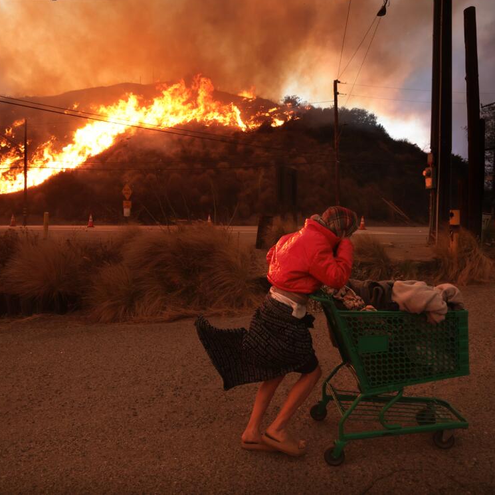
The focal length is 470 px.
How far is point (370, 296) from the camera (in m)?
2.908
